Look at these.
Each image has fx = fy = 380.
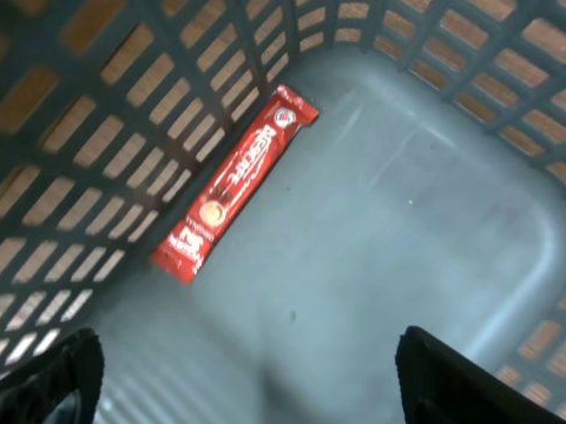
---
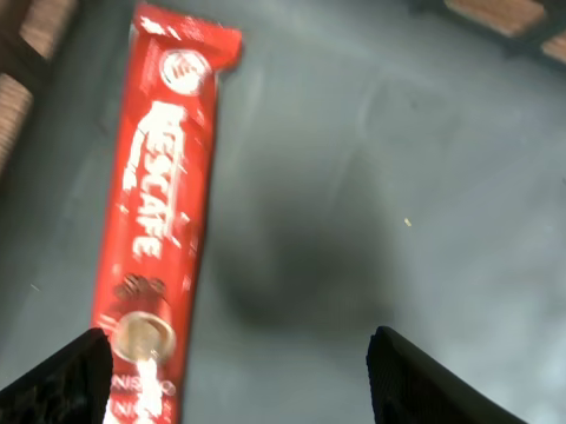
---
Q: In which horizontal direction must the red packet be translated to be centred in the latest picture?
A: Right.
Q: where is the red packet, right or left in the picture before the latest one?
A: Left.
